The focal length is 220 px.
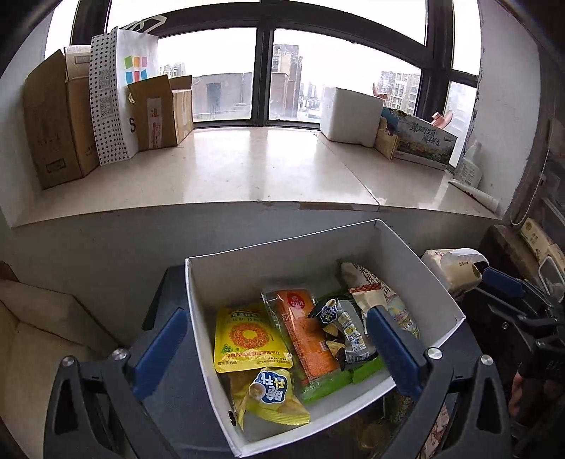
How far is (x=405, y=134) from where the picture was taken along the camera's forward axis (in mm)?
532

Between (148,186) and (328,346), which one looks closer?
(328,346)

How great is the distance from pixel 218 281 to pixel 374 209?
0.901 ft

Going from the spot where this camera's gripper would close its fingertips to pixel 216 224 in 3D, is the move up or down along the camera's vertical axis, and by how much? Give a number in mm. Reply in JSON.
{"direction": "up", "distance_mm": 67}

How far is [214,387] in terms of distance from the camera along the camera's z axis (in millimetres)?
152

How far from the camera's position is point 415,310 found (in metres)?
0.27

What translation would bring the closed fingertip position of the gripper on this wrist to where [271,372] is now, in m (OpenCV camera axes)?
(-0.007, 0.100, 0.072)

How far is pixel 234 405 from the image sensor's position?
188 mm

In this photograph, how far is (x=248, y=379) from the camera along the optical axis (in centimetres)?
20.2

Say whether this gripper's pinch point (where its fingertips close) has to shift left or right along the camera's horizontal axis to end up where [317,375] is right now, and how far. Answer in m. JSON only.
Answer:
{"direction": "right", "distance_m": 0.045}

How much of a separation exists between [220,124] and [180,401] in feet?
2.69

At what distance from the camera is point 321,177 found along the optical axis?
0.40 metres

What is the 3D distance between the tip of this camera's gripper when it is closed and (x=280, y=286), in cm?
18.1

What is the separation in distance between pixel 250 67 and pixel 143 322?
0.91 metres

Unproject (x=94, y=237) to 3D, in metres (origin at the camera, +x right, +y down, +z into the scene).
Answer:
(-0.351, -0.014, 0.303)

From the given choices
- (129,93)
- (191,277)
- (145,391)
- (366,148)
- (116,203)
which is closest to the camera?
(145,391)

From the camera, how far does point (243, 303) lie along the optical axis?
12.22 inches

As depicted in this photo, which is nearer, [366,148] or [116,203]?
[116,203]

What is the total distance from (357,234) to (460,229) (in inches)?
13.71

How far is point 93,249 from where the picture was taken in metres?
0.32

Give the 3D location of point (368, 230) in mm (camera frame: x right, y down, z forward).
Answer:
(142, -23, 323)

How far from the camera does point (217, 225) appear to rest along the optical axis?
0.33 meters

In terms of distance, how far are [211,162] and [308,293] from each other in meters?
0.32

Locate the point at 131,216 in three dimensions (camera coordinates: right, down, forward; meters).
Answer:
(-0.237, -0.046, 0.292)

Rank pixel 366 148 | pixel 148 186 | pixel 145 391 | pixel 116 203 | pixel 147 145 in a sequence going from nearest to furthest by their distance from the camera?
pixel 145 391, pixel 116 203, pixel 148 186, pixel 147 145, pixel 366 148

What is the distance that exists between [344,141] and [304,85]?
0.968 ft
